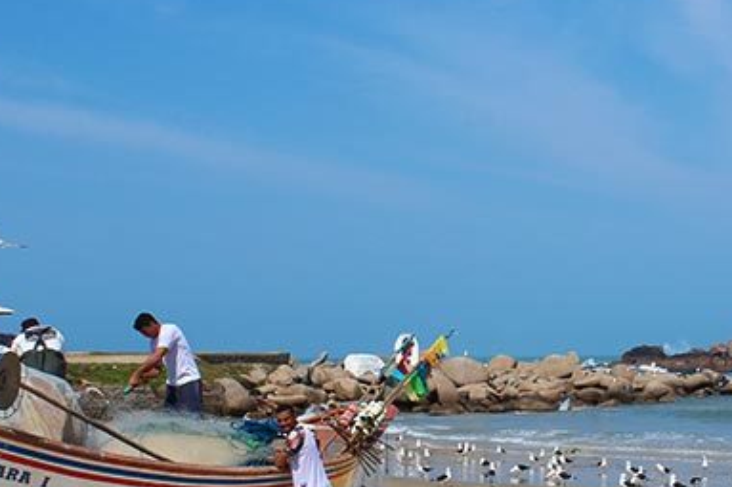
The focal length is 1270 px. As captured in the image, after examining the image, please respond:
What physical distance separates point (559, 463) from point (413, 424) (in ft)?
60.2

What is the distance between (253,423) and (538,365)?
4811 centimetres

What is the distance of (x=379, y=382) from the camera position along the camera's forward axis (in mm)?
15991

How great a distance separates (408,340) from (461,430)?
27.1 metres

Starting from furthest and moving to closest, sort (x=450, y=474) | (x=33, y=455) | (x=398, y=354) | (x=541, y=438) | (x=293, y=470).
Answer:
1. (x=541, y=438)
2. (x=450, y=474)
3. (x=398, y=354)
4. (x=293, y=470)
5. (x=33, y=455)

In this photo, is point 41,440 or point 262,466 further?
point 262,466

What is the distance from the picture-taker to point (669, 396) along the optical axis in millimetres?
58338

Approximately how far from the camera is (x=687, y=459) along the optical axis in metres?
29.8

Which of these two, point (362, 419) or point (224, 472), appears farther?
point (362, 419)

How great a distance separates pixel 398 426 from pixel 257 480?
103ft

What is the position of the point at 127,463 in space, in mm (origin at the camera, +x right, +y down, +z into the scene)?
(-1995, 1851, 10936)

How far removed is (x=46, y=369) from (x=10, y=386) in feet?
6.84

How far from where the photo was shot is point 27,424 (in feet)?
35.2

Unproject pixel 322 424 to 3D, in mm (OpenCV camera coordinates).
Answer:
(-464, 1959, 13781)

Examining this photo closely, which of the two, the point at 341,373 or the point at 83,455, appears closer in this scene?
the point at 83,455

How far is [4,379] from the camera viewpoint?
1048 centimetres

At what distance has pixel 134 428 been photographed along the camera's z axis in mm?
12080

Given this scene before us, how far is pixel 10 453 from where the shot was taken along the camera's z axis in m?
10.3

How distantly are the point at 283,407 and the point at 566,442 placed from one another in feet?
76.8

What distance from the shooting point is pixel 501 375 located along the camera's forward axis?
5829 cm

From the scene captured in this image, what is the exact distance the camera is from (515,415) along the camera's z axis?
50105 mm

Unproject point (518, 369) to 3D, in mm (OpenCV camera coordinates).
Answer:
(7228, 5980, 59513)

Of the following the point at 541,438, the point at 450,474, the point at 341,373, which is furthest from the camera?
the point at 341,373
